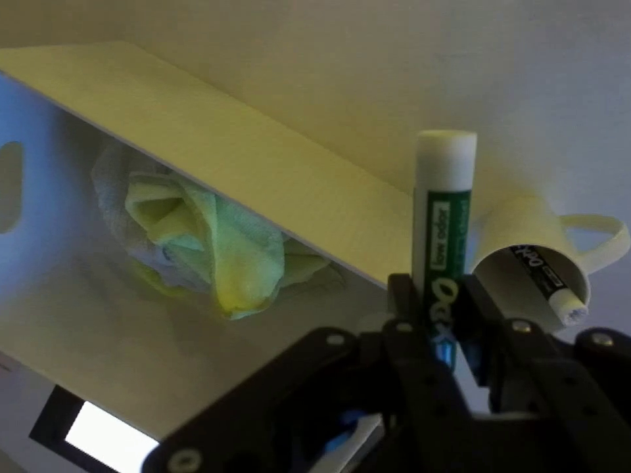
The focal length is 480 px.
Could you check which is nearer to the camera, point (52, 317) or the green marker at (446, 221)?
=> green marker at (446, 221)
Point (584, 72) closer than point (270, 429)? (Y/N)
=> N
What's the distance to the cup at (519, 226) from the camera position in cm? No need to be exact.
=> 34
Tell me the distance from the camera to point (530, 83). Answer in cm. No need to be exact.
=> 36
camera distance: point (42, 126) less than point (236, 439)? (Y/N)
=> N
What's the camera depth reading for point (196, 377) in cm? No need to be exact.
=> 54
Judging from the image, how far is the green marker at (446, 221) from the cup at (519, 226) in cm? No need to be exact.
=> 21
